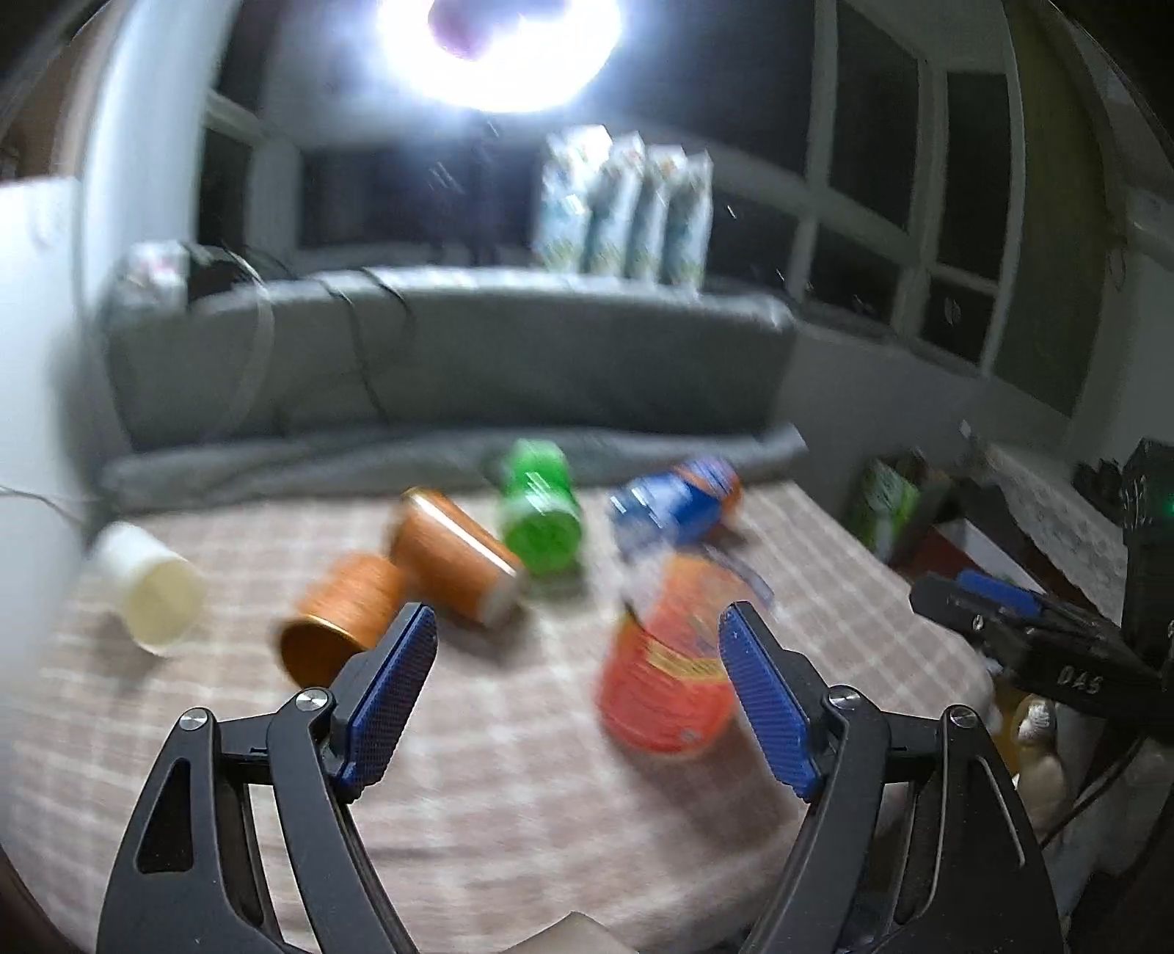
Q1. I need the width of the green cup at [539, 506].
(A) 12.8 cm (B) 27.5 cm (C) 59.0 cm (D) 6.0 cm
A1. (D) 6.0 cm

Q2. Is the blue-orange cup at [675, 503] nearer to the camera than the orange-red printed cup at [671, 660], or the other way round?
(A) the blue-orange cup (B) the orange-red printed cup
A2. (B) the orange-red printed cup

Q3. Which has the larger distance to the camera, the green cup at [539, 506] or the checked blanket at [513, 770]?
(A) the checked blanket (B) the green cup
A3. (B) the green cup

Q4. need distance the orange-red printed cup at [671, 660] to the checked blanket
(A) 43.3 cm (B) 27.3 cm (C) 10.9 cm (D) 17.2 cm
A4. (C) 10.9 cm

